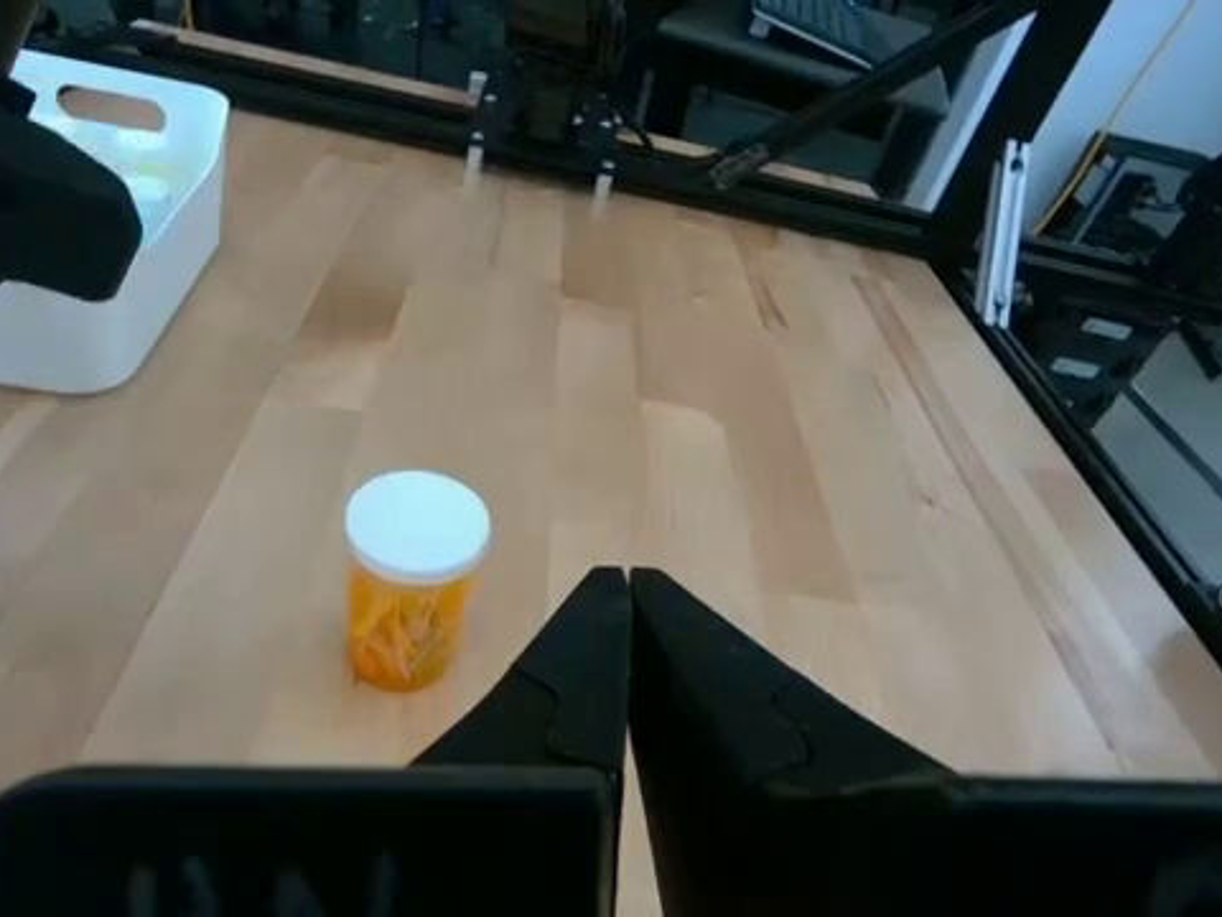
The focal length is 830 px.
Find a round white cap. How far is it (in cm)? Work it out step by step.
Pixel: (418, 518)
Opposite edges: (347, 528), (490, 528)
Size in the image = 490 - 347 = 143 px
True size ≈ 4.4 cm
Depth = focal length * true size / size in the image = 830 * 4.4 / 143 = 25.5 cm
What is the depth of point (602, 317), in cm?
52.6
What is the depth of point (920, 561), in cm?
40.3
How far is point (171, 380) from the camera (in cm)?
38.7
